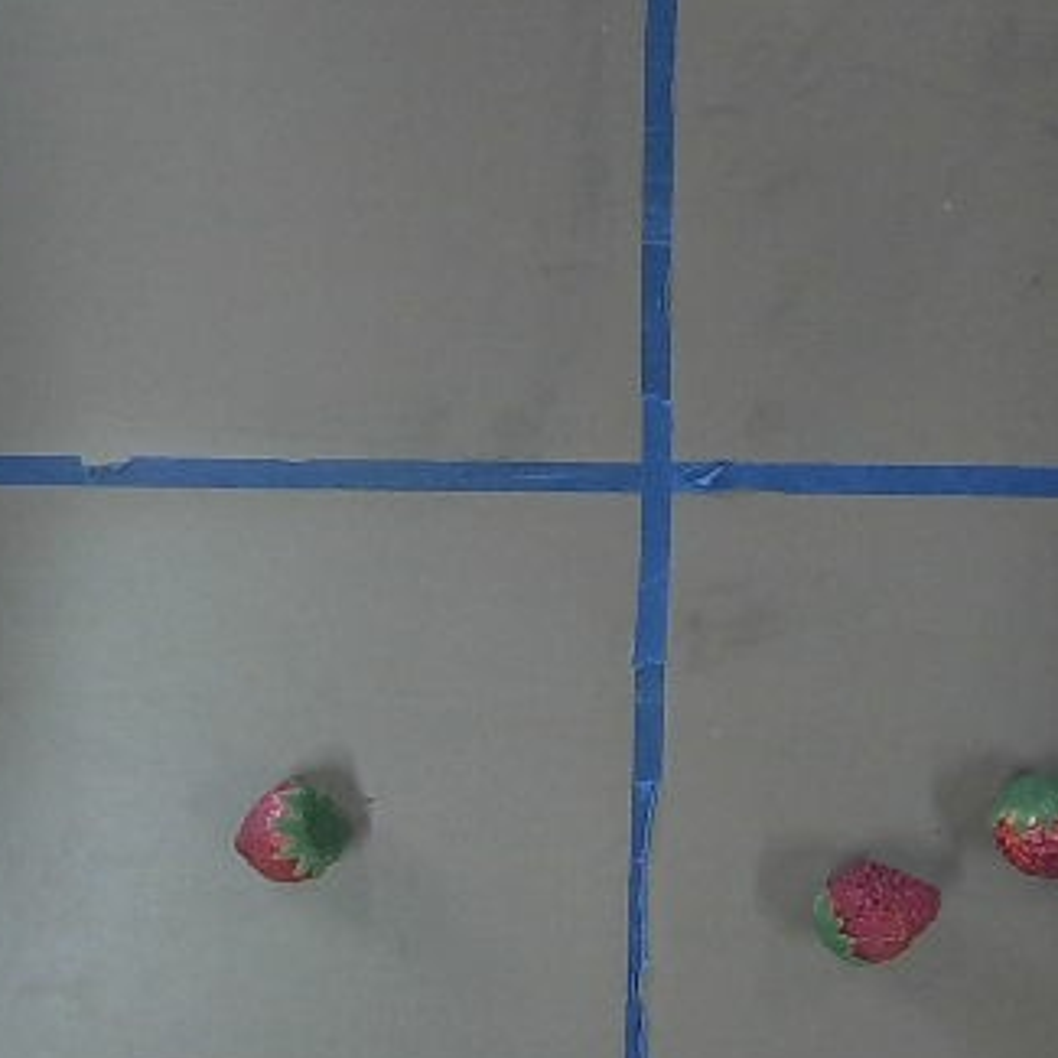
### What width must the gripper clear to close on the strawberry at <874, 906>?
3.2 centimeters wide.

